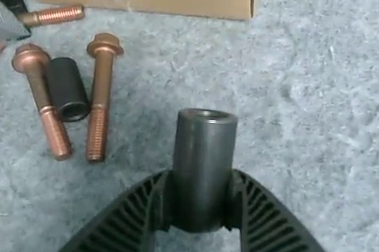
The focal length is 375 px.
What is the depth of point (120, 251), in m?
0.087
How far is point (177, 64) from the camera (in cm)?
22.1
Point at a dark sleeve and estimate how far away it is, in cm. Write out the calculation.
Position in the image: (204, 146)
Opposite edges: (172, 168), (230, 174)
Size in the image = √((230 - 172)² + (174 - 168)²) = 58 px
True size ≈ 1.9 cm
Distance = focal length × true size / size in the image = 375 × 1.9 / 58 = 12.3 cm
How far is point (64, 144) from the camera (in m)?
0.199
